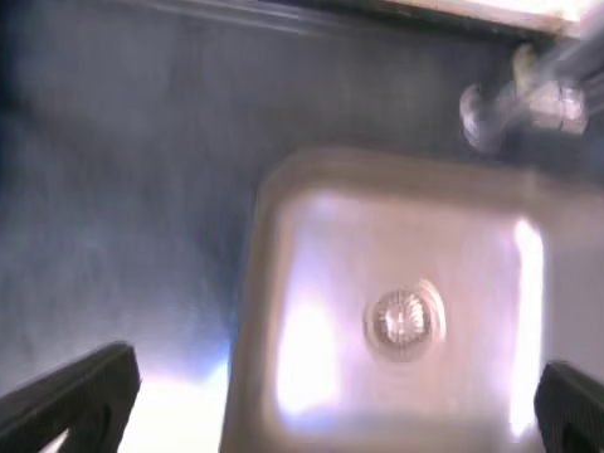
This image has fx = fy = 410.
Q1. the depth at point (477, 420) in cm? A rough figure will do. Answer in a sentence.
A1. From the viewpoint of this photo, point (477, 420) is 39 centimeters away.

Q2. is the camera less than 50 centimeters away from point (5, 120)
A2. Yes.

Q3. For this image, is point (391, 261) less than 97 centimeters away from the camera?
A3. Yes.

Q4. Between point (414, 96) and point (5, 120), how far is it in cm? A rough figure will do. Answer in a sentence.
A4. The distance from point (5, 120) to point (414, 96) is 39 centimeters.

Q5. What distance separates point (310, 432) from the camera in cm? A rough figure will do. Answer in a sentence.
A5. Point (310, 432) is at a depth of 38 centimeters.

